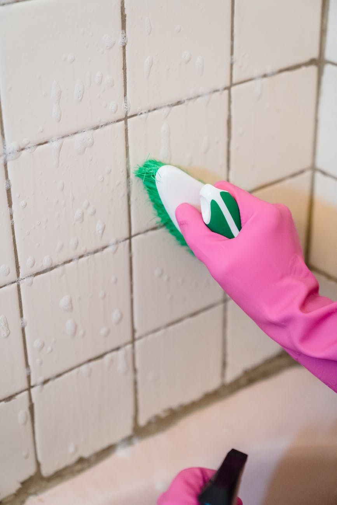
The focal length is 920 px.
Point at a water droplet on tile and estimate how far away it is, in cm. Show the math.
Location: (56, 101)
Opposite edges: (55, 80), (56, 122)
Size in the image = √((56 − 55)² + (122 − 80)²) = 42 px
Real size ≈ 3.4 cm
Distance from the camera = focal length × real size ÷ size in the image = 920 × 3.4 ÷ 42 = 74.5 cm
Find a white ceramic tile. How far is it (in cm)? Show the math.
Location: (70, 198)
Opposite edges: (20, 272), (120, 122)
Size in the image = √((120 − 20)² + (272 − 122)²) = 180 px
Real size ≈ 15.7 cm
Distance from the camera = focal length × real size ÷ size in the image = 920 × 15.7 ÷ 180 = 80.2 cm
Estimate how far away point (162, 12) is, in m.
0.791
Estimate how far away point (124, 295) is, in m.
0.885
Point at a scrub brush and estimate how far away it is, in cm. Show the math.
Location: (191, 193)
Opposite edges: (134, 171), (240, 227)
Size in the image = √((240 − 134)² + (227 − 171)²) = 120 px
Real size ≈ 10.7 cm
Distance from the camera = focal length × real size ÷ size in the image = 920 × 10.7 ÷ 120 = 82.0 cm
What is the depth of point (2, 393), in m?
0.837
